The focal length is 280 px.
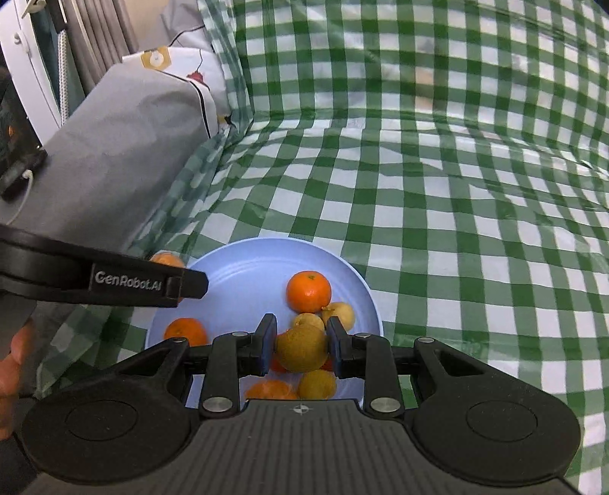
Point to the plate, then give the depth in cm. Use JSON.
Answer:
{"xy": [244, 274], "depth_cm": 26.7}

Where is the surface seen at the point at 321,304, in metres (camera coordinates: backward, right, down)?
(-0.226, 0.016, 0.040)

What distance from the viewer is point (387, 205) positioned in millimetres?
315

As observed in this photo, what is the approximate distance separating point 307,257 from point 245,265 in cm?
6.1

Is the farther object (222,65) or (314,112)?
(314,112)

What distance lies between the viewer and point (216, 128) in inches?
17.80

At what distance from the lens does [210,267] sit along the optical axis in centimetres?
26.6

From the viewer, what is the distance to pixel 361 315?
21.8cm

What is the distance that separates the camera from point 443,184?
322 millimetres

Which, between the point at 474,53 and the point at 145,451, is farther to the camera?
the point at 474,53

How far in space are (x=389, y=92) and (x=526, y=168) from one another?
10.43 inches

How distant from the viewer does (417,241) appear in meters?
0.28

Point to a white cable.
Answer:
(29, 177)

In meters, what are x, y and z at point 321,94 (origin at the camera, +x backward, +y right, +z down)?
(-0.457, 0.035, -0.289)

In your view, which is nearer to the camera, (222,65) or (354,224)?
(354,224)

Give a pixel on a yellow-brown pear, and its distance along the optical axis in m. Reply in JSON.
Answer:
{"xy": [303, 348], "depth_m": 0.123}

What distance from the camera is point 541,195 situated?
29.0 centimetres

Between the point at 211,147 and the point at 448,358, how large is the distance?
17.40 inches

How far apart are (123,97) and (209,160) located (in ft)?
0.56

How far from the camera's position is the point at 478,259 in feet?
0.82
